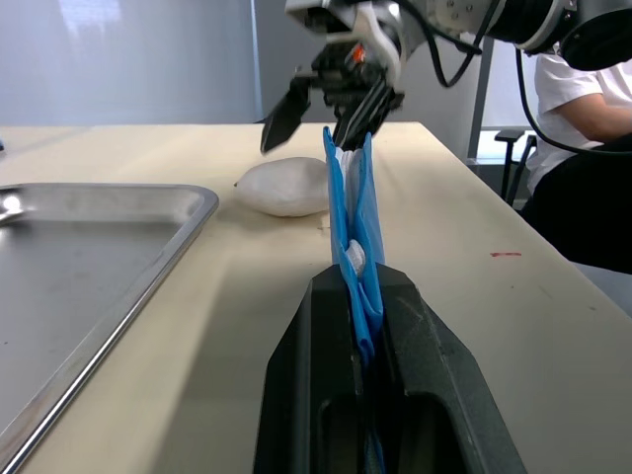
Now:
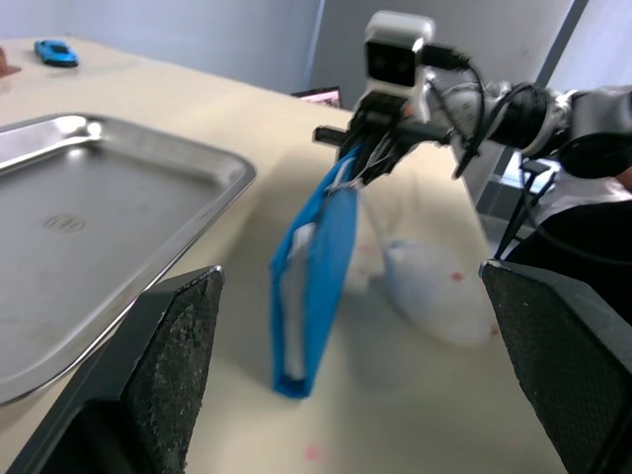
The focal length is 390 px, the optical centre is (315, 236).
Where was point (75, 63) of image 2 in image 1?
[2, 147]
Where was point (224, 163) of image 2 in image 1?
[178, 198]
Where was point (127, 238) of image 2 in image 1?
[63, 317]
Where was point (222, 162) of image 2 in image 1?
[176, 198]
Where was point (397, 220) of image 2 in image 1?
[397, 209]
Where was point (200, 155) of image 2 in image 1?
[148, 197]
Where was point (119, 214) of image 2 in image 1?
[52, 290]
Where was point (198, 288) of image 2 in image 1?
on the gripper
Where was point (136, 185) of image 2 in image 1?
[74, 250]
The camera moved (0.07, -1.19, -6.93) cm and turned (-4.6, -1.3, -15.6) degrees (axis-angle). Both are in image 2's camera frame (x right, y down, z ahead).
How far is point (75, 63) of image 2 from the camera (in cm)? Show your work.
Match in image 1: (2, 147)
Lens distortion: small
Without the rotation = (2, 147) rotated by (4.6, 1.3, 15.6) degrees = (47, 34)
Disparity in y = 34 - 63 = -29 px
Pixels from centre = 34 - 236 = -202 px
Depth = (focal length × move down - pixels from centre × move ahead) / disparity = (390 × (-1.19) - (-202) × (-6.93)) / (-29) = (-464.1 - 1399.86) / (-29) = -1863.96 / (-29) = 64.3 cm
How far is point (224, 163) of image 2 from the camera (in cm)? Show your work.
Match in image 1: (178, 198)
Lens distortion: small
Without the rotation = (178, 198) rotated by (4.6, 1.3, 15.6) degrees = (205, 132)
Disparity in y = 132 - 163 = -31 px
Pixels from centre = 132 - 236 = -104 px
Depth = (focal length × move down - pixels from centre × move ahead) / disparity = (390 × (-1.19) - (-104) × (-6.93)) / (-31) = (-464.1 - 720.72) / (-31) = -1184.82 / (-31) = 38.2 cm
